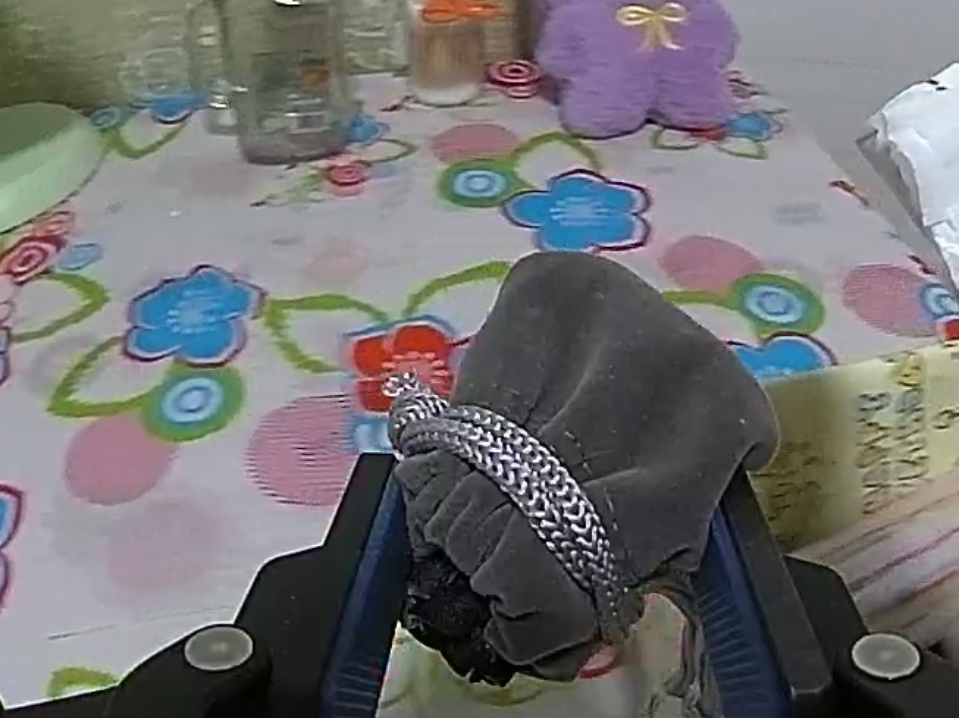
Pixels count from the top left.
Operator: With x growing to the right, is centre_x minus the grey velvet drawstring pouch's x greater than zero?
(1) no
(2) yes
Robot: 1
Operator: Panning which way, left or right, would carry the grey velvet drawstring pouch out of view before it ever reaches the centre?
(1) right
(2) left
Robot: 2
